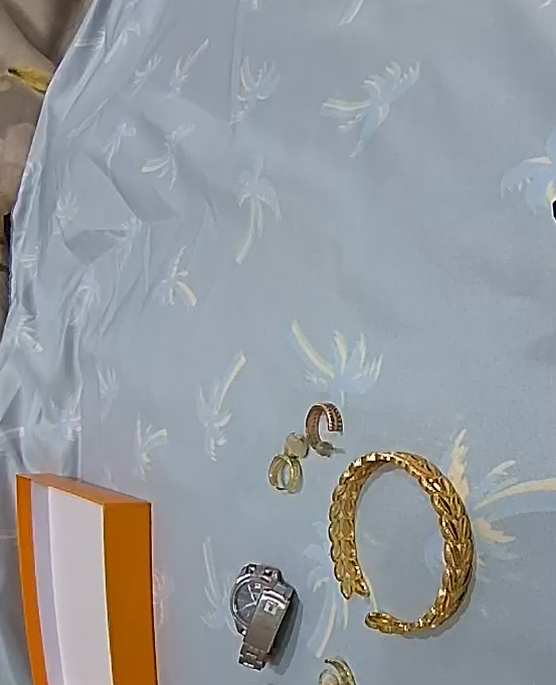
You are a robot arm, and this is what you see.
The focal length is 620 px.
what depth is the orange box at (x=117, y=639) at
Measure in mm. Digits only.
333
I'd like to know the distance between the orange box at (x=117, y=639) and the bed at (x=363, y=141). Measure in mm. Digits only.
298
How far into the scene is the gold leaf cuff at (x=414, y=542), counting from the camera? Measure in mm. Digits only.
180
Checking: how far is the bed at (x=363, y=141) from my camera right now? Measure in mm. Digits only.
229
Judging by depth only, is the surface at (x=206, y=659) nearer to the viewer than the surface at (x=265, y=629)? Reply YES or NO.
NO.
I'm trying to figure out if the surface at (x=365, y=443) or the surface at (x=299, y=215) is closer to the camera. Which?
surface at (x=365, y=443)
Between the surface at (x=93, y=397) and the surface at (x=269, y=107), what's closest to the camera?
surface at (x=269, y=107)
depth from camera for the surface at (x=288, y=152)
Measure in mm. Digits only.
273
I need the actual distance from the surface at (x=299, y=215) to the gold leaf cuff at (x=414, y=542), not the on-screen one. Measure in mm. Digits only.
142
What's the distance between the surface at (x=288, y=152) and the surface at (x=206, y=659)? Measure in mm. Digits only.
250
